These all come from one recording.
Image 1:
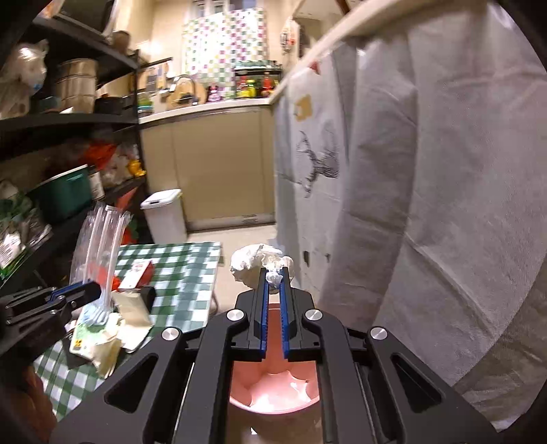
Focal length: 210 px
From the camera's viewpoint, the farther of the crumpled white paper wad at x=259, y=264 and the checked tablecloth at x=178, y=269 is the checked tablecloth.
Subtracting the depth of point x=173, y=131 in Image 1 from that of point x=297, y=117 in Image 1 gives -21.6 in.
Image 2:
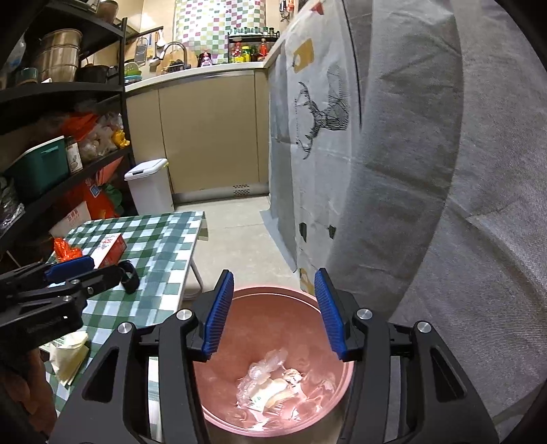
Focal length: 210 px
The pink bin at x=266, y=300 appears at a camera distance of 14.0 in.
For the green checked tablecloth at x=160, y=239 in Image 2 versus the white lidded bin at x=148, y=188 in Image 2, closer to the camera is the green checked tablecloth.
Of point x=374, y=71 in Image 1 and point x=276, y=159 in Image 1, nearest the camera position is point x=374, y=71 in Image 1.
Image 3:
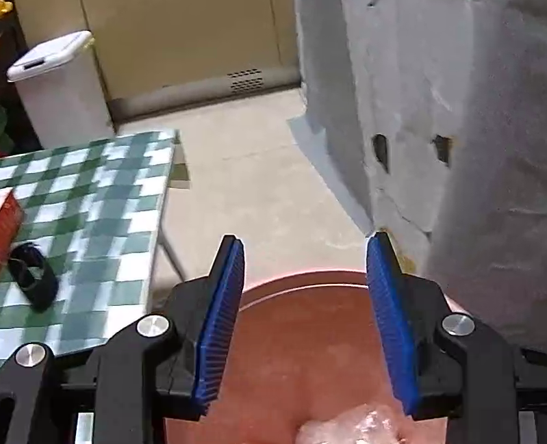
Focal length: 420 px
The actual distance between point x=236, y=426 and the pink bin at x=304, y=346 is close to 4.4 in.
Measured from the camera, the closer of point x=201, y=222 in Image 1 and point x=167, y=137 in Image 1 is point x=167, y=137 in Image 1.
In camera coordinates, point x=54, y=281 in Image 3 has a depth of 12.9 in.
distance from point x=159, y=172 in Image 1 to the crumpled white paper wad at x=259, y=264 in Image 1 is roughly 50.9 in
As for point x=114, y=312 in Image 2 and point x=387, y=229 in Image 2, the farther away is point x=114, y=312 in Image 2.
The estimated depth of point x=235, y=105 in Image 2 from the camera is 39.7 in.
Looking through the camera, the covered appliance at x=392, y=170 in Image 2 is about 7.1 in away.
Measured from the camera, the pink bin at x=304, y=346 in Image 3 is 15.5 in away.
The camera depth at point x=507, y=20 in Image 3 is 6.8 in.
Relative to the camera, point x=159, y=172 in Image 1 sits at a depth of 45.4 in.
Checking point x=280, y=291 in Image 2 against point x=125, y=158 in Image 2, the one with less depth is point x=280, y=291 in Image 2.
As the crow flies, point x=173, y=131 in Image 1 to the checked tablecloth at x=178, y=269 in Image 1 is 38.0 in.
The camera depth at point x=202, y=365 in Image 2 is 11.1 in.
